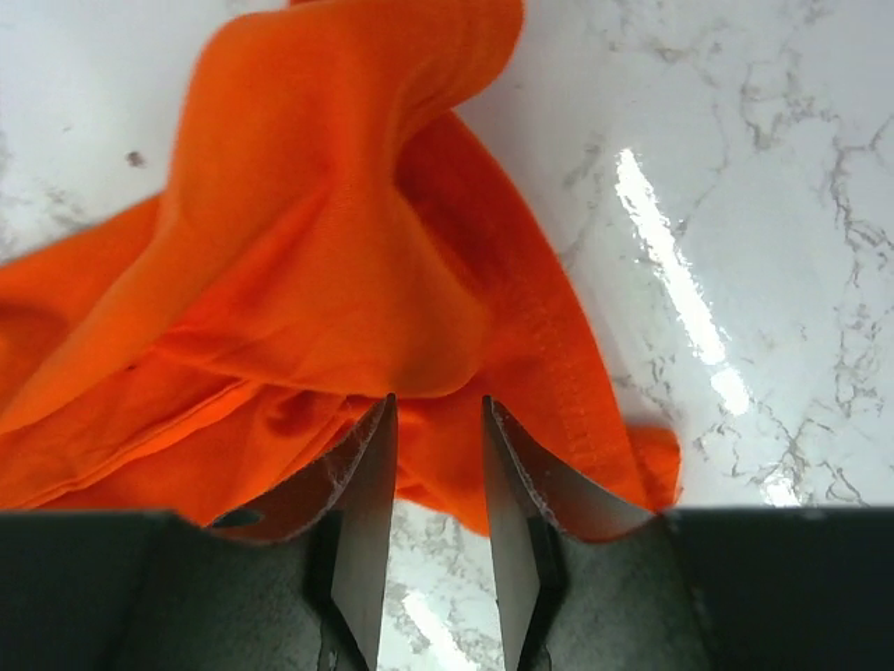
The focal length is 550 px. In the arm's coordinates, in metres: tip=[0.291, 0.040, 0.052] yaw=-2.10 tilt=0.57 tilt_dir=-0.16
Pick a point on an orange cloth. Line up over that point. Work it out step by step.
Orange cloth: at (333, 255)
Going straight down, the gripper lands at: (453, 381)
Gap right in the image ≈ -0.031 m
Gap up in the image ≈ 0.041 m
Image right, in the arm's axes = (cos(yaw), sin(yaw)) = (cos(-2.10), sin(-2.10)) = (-0.505, -0.863)
Image up, in the arm's axes = (-sin(yaw), cos(yaw)) = (0.863, -0.505)
Move = gap right × image right + gap up × image up = -0.031 × (-0.505, -0.863) + 0.041 × (0.863, -0.505) = (0.051, 0.006) m
New position = tip + move = (0.291, 0.040) + (0.051, 0.006) = (0.342, 0.046) m
Length of the move = √(0.051² + 0.006²) = 0.051 m
Lined up before moving (within 0.02 m)? 0.051 ≥ 0.02, so no
